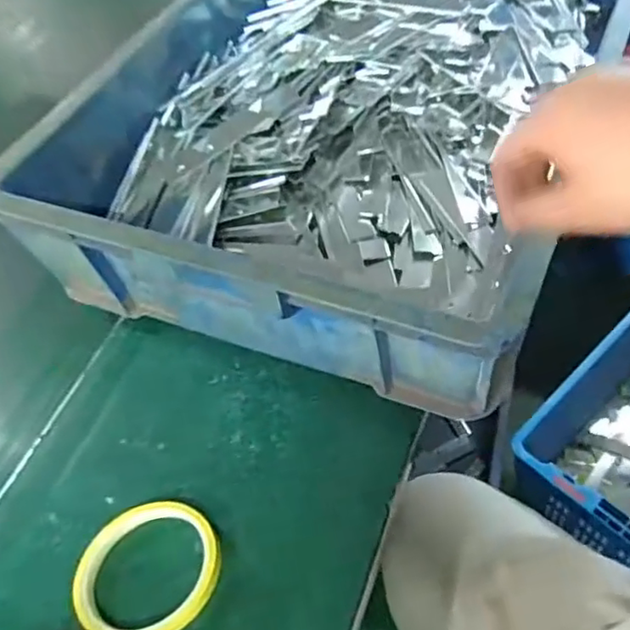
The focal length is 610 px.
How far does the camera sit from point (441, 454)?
1224 millimetres

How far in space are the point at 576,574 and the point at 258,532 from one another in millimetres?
257

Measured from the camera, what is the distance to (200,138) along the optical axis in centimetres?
60.9

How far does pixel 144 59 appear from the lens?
0.62 metres

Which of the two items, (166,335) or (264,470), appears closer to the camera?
(264,470)

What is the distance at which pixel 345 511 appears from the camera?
1.408 feet

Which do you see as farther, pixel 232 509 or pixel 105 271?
pixel 105 271

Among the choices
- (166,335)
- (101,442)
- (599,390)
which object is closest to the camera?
(101,442)

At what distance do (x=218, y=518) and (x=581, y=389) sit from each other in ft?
3.19

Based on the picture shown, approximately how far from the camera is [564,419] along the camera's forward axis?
1165 millimetres

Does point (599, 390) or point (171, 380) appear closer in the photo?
point (171, 380)

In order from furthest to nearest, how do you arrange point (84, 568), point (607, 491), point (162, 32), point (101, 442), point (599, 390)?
point (599, 390)
point (607, 491)
point (162, 32)
point (101, 442)
point (84, 568)

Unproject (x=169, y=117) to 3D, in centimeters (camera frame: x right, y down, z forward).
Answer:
(-13.2, -18.3, 61.6)

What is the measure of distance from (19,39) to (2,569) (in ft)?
3.14

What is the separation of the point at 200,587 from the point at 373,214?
1.134 ft

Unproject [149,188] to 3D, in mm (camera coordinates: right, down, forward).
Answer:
(-145, -112, 590)

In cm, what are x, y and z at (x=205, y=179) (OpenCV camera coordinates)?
(-9.6, -12.2, 59.2)

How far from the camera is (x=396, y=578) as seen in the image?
1.954 ft

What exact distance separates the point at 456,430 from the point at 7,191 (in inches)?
37.81

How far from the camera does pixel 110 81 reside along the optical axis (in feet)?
1.94

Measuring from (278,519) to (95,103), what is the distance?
0.39m

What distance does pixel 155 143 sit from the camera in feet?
2.00

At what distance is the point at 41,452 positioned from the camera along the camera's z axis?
49.4 centimetres
